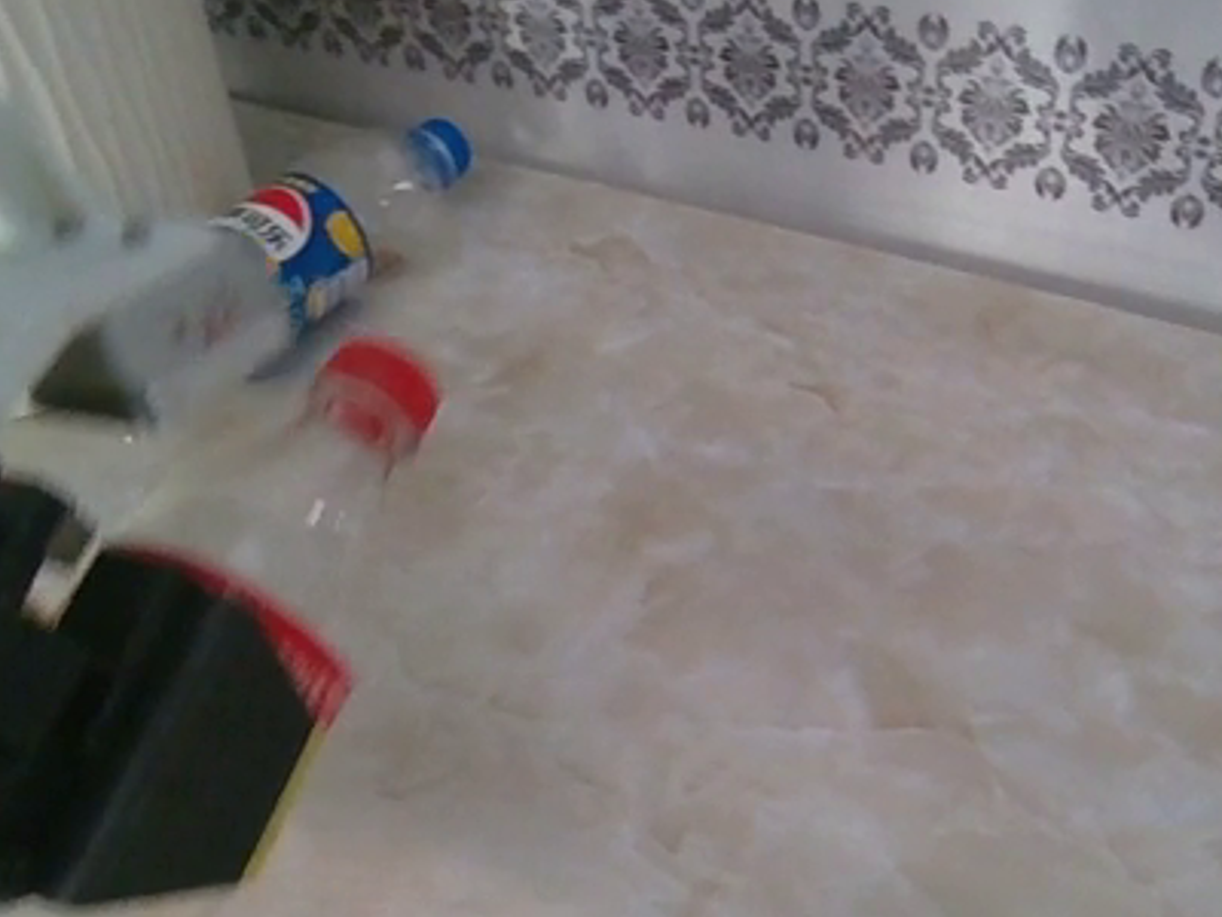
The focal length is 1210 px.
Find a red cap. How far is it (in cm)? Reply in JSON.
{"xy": [374, 362], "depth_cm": 31.0}
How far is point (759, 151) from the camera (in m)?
0.587
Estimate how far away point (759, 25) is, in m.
0.545
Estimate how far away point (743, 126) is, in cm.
58.3
